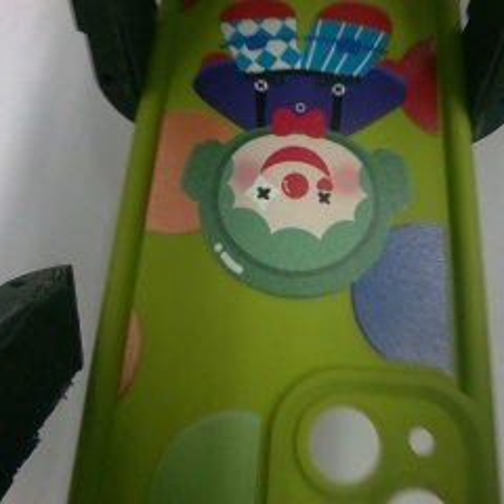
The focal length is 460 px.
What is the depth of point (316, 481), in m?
0.078
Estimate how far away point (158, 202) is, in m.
0.095
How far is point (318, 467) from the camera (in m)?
0.079
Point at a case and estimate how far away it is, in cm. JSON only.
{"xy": [288, 316], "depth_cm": 8.7}
